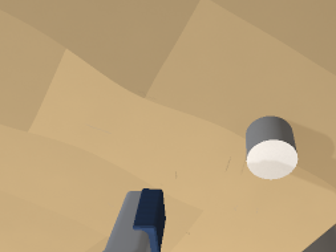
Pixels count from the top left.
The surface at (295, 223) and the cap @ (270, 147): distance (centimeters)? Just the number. 7.0
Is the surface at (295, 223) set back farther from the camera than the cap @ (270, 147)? Yes
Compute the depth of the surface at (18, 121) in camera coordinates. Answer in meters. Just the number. 0.201
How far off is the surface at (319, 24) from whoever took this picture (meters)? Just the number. 0.157
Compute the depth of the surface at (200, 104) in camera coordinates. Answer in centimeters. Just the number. 18.3
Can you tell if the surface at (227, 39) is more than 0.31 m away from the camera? No
